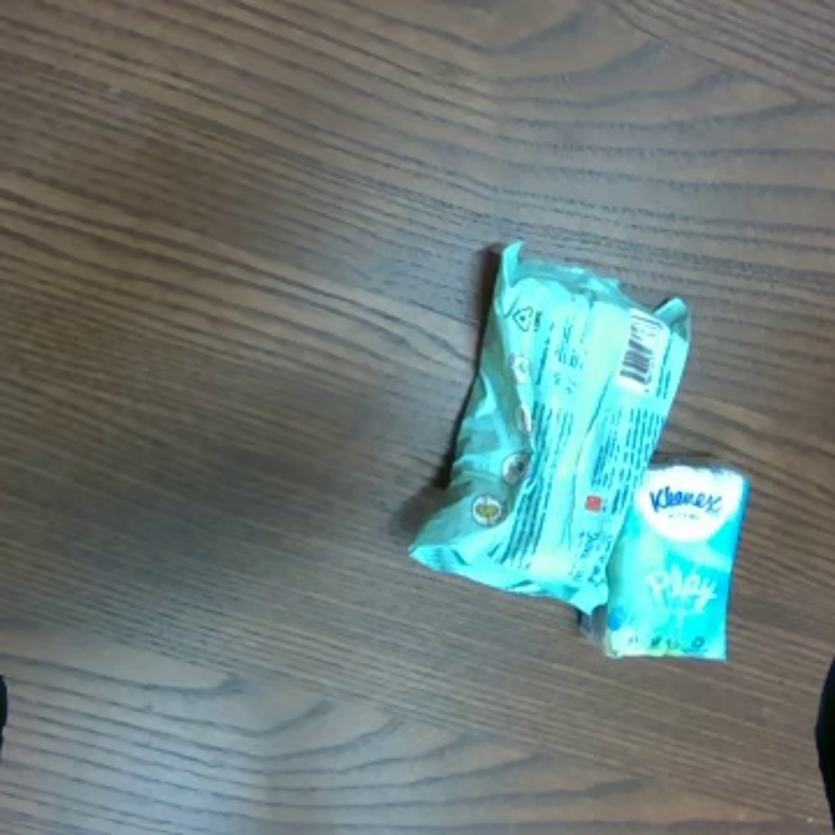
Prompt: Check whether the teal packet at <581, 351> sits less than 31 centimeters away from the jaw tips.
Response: Yes

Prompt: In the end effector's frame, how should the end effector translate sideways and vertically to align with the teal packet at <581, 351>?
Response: 7.4 centimeters right / 2.4 centimeters down

